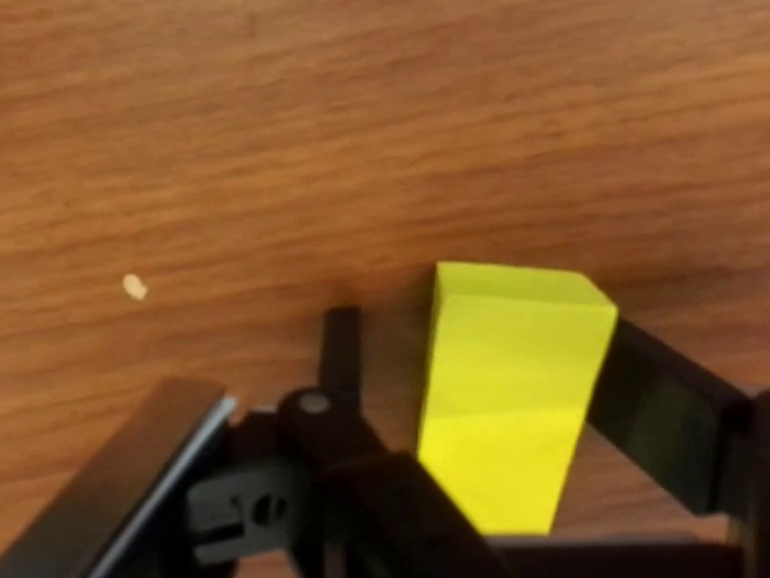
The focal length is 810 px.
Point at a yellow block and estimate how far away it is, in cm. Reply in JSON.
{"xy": [525, 319], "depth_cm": 14.7}
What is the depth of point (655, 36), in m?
0.15
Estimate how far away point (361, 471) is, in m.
0.10
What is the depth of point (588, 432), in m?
0.17
